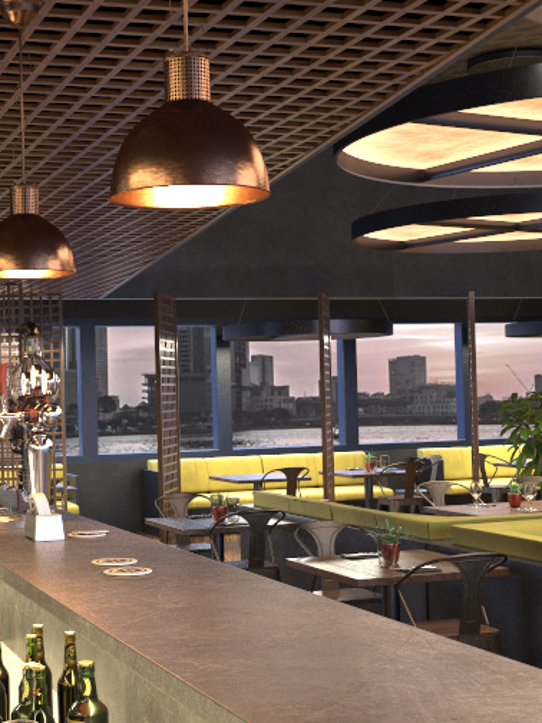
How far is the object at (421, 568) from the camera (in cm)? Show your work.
Edge pixels: (404, 570), (441, 569)
True size ≈ 19.3 cm
Size in pixels = √((441 − 404)² + (570 − 569)²) = 37 px
Focal length ≈ 1270 px
Distance = focal length × true size / size in pixels = 1270 × 19.3 / 37 = 662.5 cm
